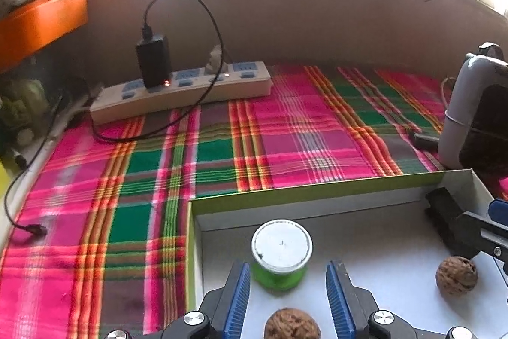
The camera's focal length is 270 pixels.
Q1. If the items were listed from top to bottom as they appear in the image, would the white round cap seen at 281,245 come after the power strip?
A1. Yes.

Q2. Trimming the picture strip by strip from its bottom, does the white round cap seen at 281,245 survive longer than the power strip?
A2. No.

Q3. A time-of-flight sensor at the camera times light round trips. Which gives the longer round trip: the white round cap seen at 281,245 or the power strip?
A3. The power strip.

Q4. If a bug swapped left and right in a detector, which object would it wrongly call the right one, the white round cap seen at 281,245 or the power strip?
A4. The power strip.

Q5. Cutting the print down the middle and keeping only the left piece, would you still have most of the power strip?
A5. Yes.

